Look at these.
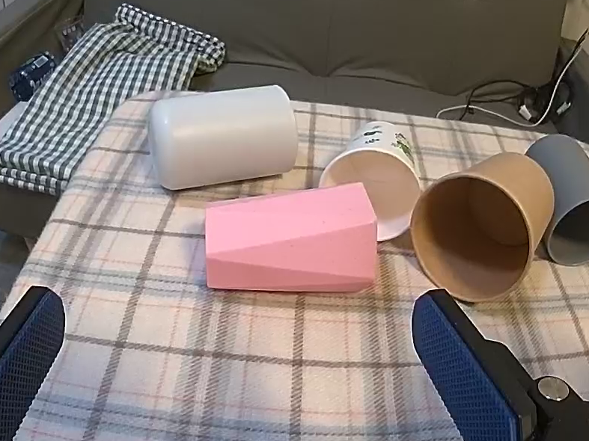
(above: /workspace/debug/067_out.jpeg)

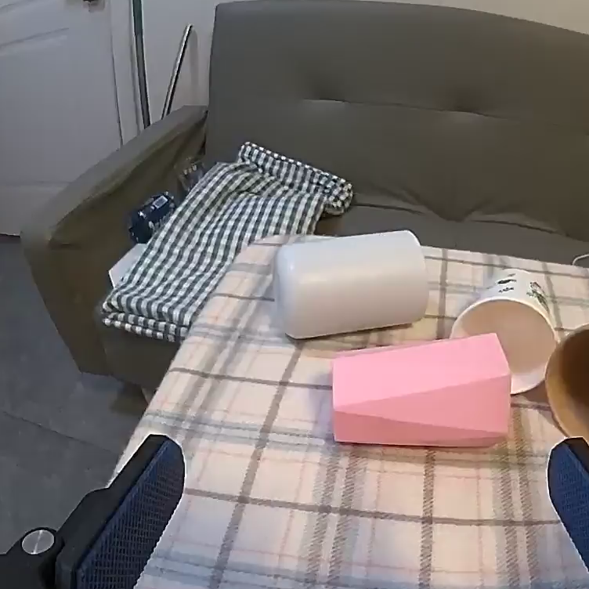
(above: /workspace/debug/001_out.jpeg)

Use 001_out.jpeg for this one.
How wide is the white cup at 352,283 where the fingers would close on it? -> 6.8 cm.
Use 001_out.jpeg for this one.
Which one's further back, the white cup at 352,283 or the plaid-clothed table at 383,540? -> The white cup.
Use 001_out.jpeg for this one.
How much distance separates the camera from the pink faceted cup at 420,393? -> 24.9 cm.
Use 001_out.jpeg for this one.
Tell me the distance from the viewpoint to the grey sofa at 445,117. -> 93.8 cm.
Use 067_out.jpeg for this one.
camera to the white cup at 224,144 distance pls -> 32.6 cm.
